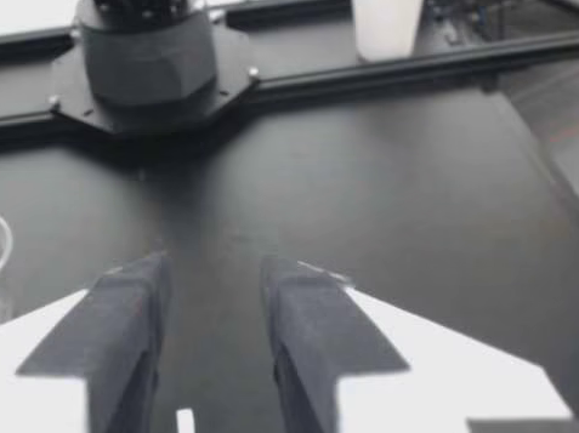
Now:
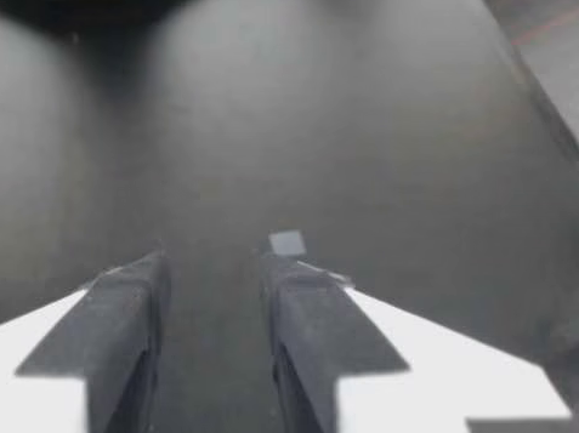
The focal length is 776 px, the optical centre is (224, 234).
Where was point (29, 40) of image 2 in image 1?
[100, 177]
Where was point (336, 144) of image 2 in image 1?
[388, 267]
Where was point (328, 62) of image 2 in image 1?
[377, 186]
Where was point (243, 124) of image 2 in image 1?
[299, 250]
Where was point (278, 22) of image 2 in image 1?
[328, 149]
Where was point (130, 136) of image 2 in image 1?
[195, 266]
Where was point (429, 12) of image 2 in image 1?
[471, 132]
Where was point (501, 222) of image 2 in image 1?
[552, 338]
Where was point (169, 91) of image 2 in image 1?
[229, 221]
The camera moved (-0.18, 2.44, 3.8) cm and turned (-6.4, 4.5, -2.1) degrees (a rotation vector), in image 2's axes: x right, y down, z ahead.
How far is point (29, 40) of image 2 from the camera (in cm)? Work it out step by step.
Match in image 1: (100, 177)
Lens distortion: small
Corrected for the turn = (100, 177) rotated by (6.4, -4.5, 2.1) degrees = (38, 81)
Shift in y = 81 - 40 = 41 px
Pixels from centre = 81 - 234 = -153 px
Depth = (focal length * move down - pixels from centre * move ahead) / shift = (776 * 2.44 - (-153) * 3.8) / 41 = (1893.44 - (-581.4)) / 41 = 2474.84 / 41 = 60.4 cm
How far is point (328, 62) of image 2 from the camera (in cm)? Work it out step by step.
Match in image 1: (377, 186)
Lens distortion: small
Corrected for the turn = (377, 186) rotated by (6.4, -4.5, 2.1) degrees = (319, 104)
Shift in y = 104 - 62 = 42 px
Pixels from centre = 104 - 234 = -130 px
Depth = (focal length * move down - pixels from centre * move ahead) / shift = (776 * 2.44 - (-130) * 3.8) / 42 = (1893.44 - (-494)) / 42 = 2387.44 / 42 = 56.8 cm
